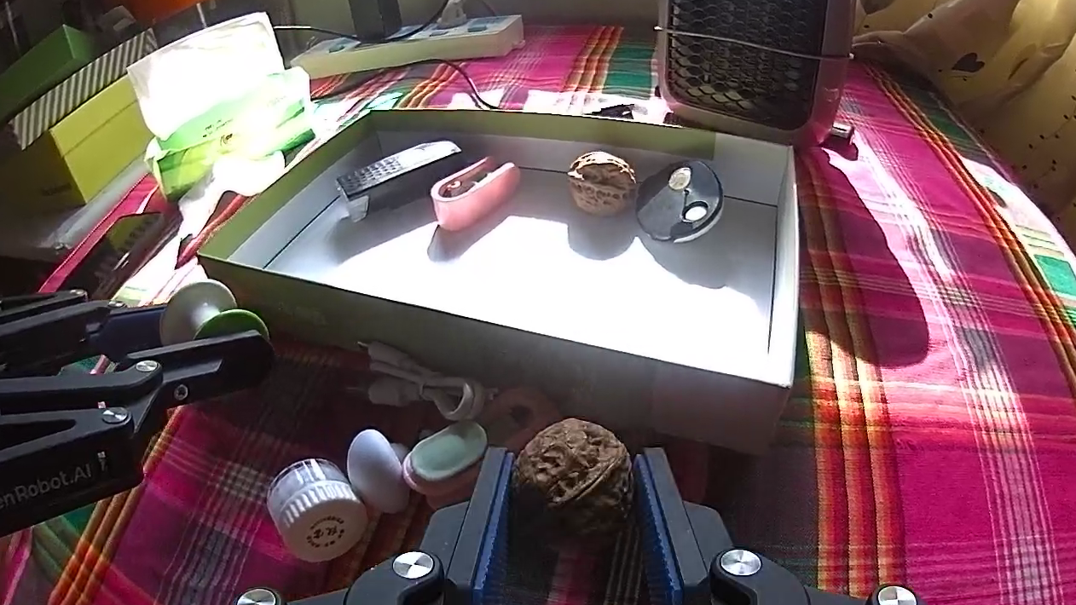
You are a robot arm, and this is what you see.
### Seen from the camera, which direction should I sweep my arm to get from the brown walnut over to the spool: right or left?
Left.

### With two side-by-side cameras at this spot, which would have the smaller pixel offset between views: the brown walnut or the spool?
The spool.

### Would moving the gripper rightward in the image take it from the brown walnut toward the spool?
No.

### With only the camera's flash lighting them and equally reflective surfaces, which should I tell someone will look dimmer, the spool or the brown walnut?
The spool.

